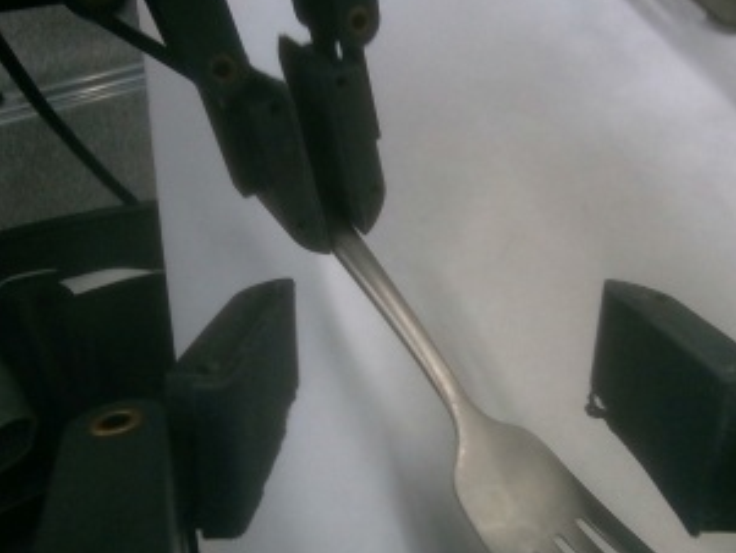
From the viewpoint of this photo, the fork located at x=456, y=400 is 10 cm away.
From the viewpoint of this photo, point x=683, y=25 is 23 cm away.
From the viewpoint of this photo, point x=40, y=446 is 21 cm away.
From the viewpoint of this photo, point x=135, y=145 is 113 cm away.
From the viewpoint of this photo, point x=632, y=397 is 9 cm away.
